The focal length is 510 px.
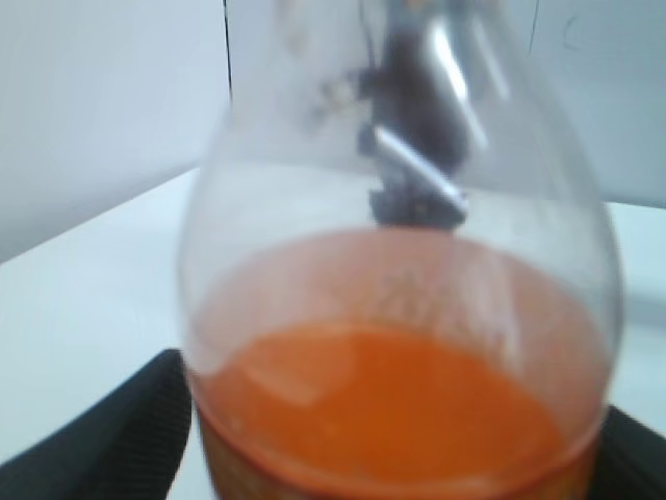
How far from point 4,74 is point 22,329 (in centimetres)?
25.0

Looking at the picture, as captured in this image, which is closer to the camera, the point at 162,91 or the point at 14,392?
the point at 14,392

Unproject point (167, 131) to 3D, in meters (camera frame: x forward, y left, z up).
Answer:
(0.634, 0.209, 0.128)

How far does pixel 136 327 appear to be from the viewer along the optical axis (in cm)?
34.9

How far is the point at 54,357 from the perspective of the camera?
0.317 meters

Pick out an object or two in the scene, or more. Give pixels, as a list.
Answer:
- bottle (395, 261)

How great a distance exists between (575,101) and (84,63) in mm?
505

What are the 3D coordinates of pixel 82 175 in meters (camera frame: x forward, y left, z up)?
(0.540, 0.266, 0.063)

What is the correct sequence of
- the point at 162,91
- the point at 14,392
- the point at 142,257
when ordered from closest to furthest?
the point at 14,392
the point at 142,257
the point at 162,91

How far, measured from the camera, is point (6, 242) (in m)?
0.484

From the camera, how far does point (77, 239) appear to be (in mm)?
431

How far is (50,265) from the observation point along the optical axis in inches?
15.59

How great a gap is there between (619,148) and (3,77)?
1.945ft

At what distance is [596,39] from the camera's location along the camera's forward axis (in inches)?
19.99

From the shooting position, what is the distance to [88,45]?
1.694 feet

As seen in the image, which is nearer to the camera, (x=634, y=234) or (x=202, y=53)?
(x=634, y=234)

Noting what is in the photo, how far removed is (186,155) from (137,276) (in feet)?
1.016

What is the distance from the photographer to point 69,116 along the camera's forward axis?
1.687 ft
